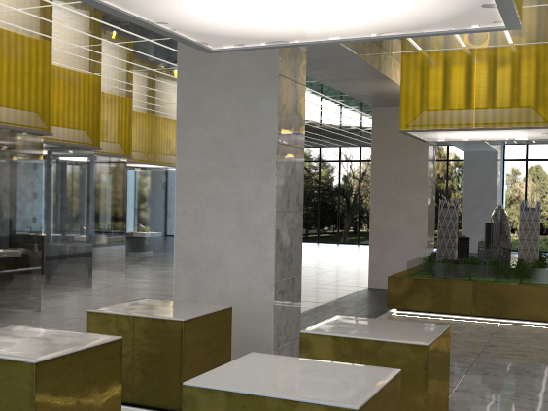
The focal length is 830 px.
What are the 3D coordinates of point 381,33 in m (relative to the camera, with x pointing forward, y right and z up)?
(8.39, 0.99, 1.65)

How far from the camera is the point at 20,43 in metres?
16.4

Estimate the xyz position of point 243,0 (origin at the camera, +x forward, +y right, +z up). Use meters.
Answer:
(6.87, -0.25, 1.67)

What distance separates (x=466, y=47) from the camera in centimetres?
1932

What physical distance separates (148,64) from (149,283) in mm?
6981

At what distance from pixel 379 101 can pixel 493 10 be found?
55.8 feet

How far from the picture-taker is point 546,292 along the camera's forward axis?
1917cm

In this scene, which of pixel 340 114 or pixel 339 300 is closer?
pixel 339 300

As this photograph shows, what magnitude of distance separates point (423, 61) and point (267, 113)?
8149 millimetres

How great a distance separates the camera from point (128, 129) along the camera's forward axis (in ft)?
90.2

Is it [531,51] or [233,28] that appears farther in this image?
[531,51]

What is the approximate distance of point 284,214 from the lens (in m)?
12.7

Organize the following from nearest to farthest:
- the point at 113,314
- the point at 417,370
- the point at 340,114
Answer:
1. the point at 417,370
2. the point at 113,314
3. the point at 340,114

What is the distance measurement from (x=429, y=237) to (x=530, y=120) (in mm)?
7531

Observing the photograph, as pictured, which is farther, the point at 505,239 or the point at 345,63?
the point at 505,239

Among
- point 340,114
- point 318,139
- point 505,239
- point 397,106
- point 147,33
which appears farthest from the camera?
point 318,139

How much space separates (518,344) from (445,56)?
6570 millimetres

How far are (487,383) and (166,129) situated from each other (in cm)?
2317

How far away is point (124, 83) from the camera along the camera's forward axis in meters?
24.0

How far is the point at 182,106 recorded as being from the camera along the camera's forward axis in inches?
504

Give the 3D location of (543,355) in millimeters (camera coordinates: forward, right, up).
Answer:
(15363, 4423, -2541)

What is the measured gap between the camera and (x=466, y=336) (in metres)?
17.0

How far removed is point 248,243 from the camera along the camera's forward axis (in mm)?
12465
